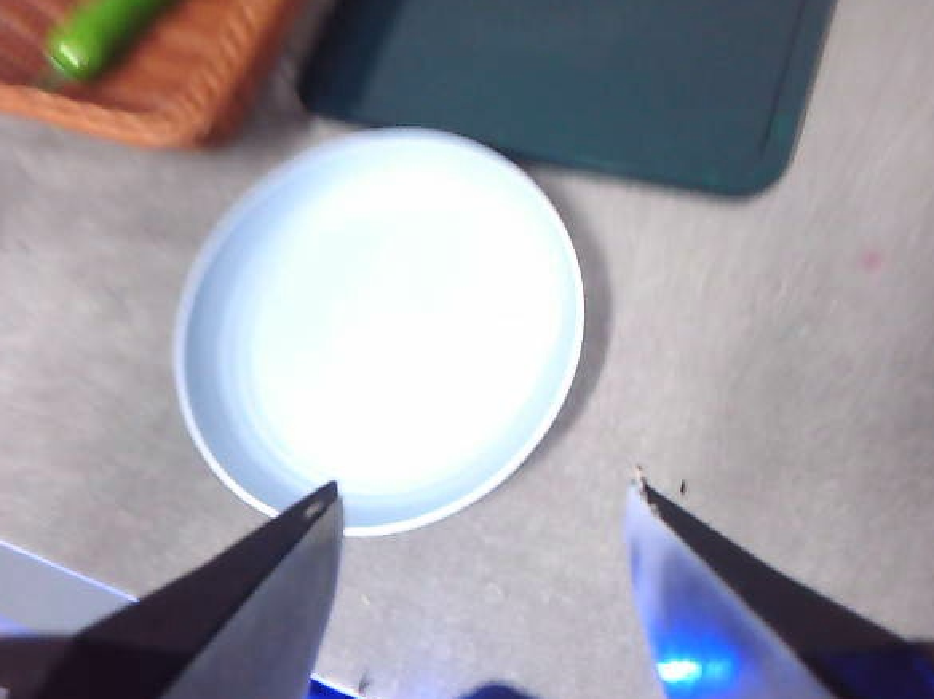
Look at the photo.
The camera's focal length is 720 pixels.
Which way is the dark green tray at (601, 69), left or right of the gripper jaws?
right
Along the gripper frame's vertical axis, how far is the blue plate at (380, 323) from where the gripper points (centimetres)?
down 4.1 cm
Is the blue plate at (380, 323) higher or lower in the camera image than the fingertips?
higher
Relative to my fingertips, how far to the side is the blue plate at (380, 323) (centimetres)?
left 5.3 cm
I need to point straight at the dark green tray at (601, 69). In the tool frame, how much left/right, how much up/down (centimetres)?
right 6.0 cm, up 7.8 cm
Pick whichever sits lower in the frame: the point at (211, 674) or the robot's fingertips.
the point at (211, 674)
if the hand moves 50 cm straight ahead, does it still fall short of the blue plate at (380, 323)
no
